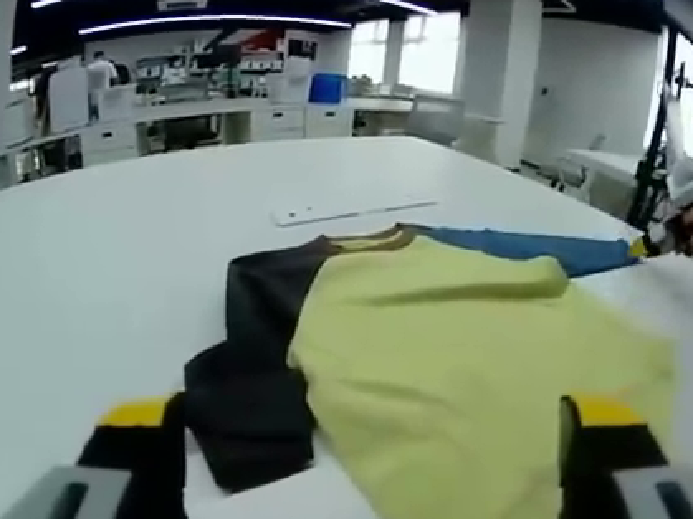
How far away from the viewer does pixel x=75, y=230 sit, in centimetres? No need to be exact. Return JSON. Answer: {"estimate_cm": 44}
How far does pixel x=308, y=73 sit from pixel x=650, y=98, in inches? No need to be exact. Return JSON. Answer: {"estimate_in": 168}
